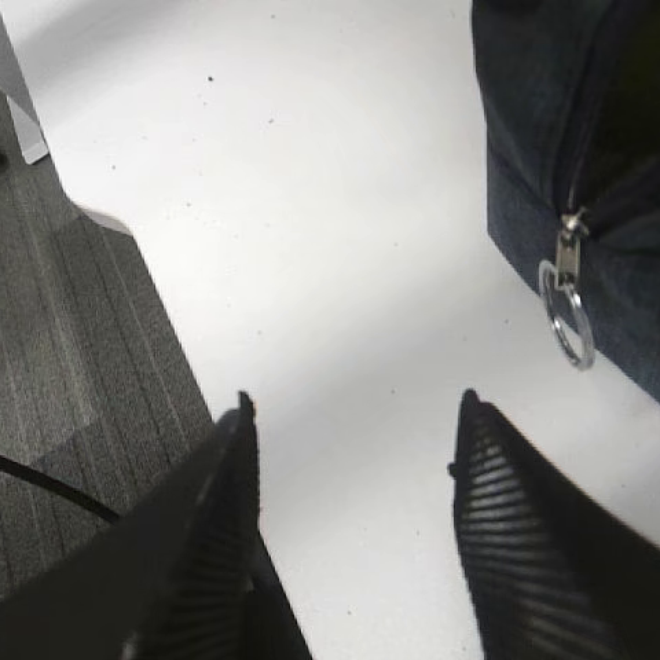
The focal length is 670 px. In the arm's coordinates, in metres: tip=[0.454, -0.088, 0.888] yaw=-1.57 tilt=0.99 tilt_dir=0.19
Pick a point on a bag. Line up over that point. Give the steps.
Bag: at (642, 117)
Spot straight below the gripper: (452, 565)
Error right in the picture ≈ 0.063 m
Error up in the picture ≈ 0.064 m
Picture right, in the arm's axes = (cos(yaw), sin(yaw)) = (cos(-1.57), sin(-1.57)) = (0.001, -1.000)
Picture up, in the arm's axes = (-sin(yaw), cos(yaw)) = (1.000, 0.001)
Move = error right * picture right + error up * picture up = 0.063 * (0.001, -1.000) + 0.064 * (1.000, 0.001) = (0.064, -0.063) m
Target = tip + move = (0.454, -0.088) + (0.064, -0.063) = (0.518, -0.151) m
Distance to move = sqrt(0.064^2 + (-0.063)^2) = 0.090 m
Lined up already (within 0.02 m)? 0.090 >= 0.02, so no
